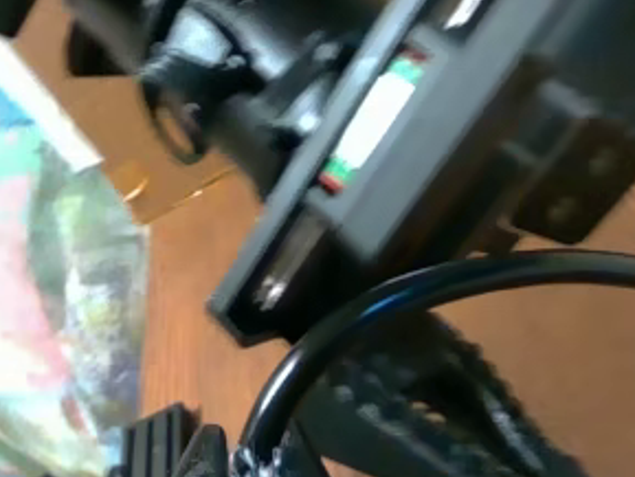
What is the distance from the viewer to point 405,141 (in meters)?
0.129

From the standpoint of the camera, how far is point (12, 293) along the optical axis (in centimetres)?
96.2

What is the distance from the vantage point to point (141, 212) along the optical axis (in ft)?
2.975

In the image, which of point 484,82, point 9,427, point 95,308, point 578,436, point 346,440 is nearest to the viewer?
point 484,82

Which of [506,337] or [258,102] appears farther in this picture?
[506,337]

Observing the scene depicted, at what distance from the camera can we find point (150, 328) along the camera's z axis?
2.424 feet

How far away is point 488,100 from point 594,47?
0.017 meters

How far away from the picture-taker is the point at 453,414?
0.591 feet

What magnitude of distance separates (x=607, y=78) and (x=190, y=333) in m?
0.621

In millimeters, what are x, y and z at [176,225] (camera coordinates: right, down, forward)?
(-175, -17, 869)

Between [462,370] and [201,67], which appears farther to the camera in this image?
[462,370]

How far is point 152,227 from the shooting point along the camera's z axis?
2.927 ft

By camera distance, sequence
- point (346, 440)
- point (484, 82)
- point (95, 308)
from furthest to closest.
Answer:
point (95, 308) > point (346, 440) > point (484, 82)

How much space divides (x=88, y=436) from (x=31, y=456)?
0.367 feet

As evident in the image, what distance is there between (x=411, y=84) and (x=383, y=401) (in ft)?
0.219

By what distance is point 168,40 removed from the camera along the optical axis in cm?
16.6

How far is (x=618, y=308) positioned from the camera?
1.643ft

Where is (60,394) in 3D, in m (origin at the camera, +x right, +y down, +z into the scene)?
(-0.404, 0.245, 1.082)

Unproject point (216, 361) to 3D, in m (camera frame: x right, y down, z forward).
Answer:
(-0.094, 0.113, 0.652)

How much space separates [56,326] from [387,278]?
954mm

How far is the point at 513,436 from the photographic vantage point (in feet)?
0.557

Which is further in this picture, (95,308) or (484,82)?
(95,308)

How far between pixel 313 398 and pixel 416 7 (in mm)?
80
